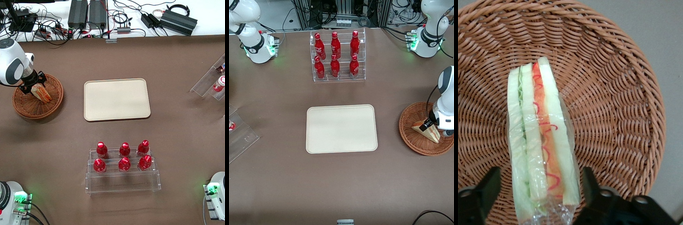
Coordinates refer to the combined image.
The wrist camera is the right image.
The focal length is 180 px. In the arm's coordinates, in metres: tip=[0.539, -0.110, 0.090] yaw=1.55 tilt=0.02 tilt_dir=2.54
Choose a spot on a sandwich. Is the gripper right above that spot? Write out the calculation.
Sandwich: pixel (542, 150)
Going straight down, the gripper lands at: (542, 173)
Offset right in the image ~ 0.001 m
Offset up in the image ~ 0.028 m
Image right, in the arm's axes = (cos(yaw), sin(yaw)) = (cos(1.55), sin(1.55)) = (0.021, 1.000)
Image up, in the arm's axes = (-sin(yaw), cos(yaw)) = (-1.000, 0.021)
Move = offset right * image right + offset up * image up = 0.001 * (0.021, 1.000) + 0.028 * (-1.000, 0.021) = (-0.028, 0.002) m
Target = tip + move = (0.539, -0.110) + (-0.028, 0.002) = (0.511, -0.108) m
Distance to move = sqrt((-0.028)**2 + 0.002**2) = 0.028 m
Lined up (within 0.02 m)? 0.028 >= 0.02, so no
